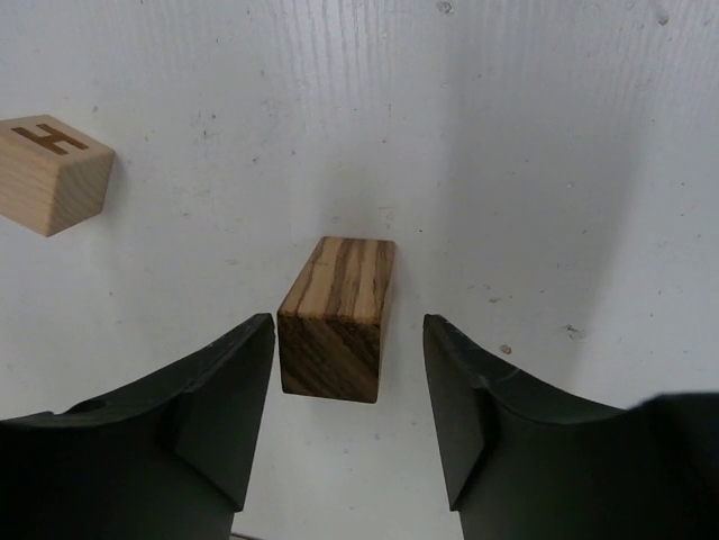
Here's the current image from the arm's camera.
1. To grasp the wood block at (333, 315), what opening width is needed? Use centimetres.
approx. 3.0 cm
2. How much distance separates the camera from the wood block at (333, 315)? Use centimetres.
approx. 12.0 cm
